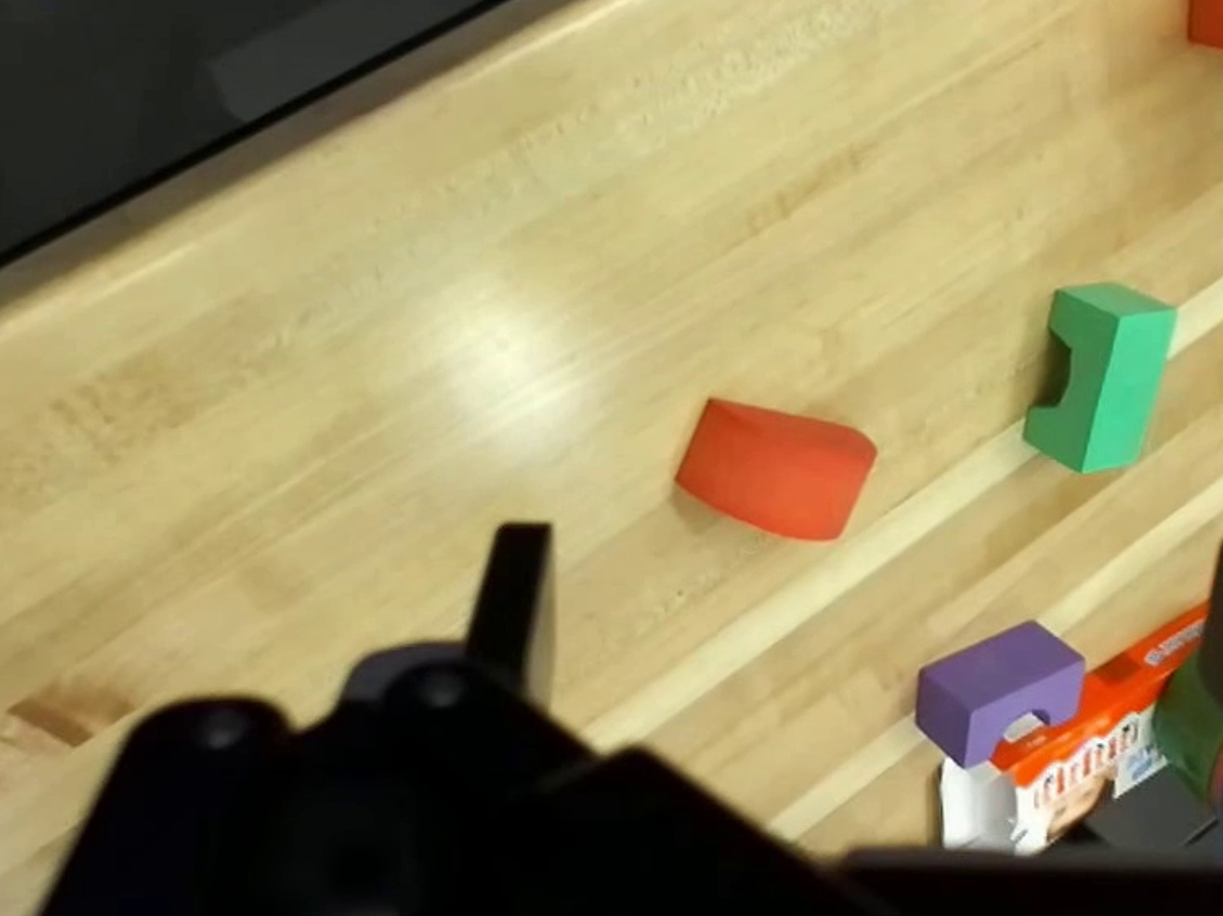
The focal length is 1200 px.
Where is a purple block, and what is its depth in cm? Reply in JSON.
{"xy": [987, 687], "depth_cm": 58.3}
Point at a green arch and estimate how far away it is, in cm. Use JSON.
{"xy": [1119, 378], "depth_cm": 51.1}
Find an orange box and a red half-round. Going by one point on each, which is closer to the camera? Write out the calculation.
Orange box: at (1112, 687), depth ≈ 66.6 cm
Red half-round: at (778, 470), depth ≈ 43.6 cm
Compare the depths: 43.6 < 66.6
Closer: red half-round
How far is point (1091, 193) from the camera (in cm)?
50.9
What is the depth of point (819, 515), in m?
0.447
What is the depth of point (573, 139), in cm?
37.6
